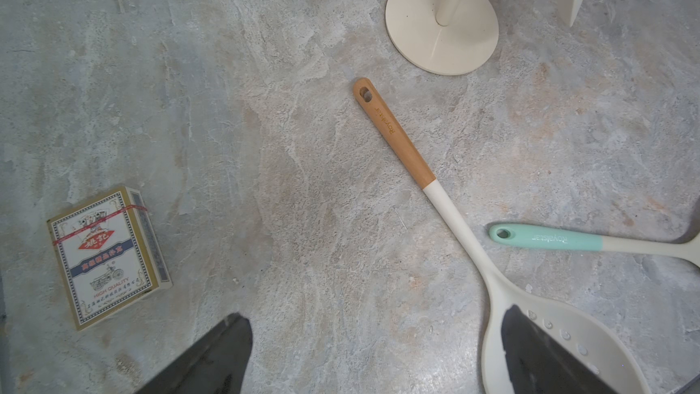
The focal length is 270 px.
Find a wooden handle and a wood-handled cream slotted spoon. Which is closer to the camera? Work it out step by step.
Wooden handle: pixel (366, 93), depth ≈ 28.0 cm
Wood-handled cream slotted spoon: pixel (582, 335), depth ≈ 25.1 cm
Compare the depths: 25.1 < 28.0
Closer: wood-handled cream slotted spoon
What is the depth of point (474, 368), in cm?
23.6
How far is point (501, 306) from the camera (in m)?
0.24
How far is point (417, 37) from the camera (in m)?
0.31
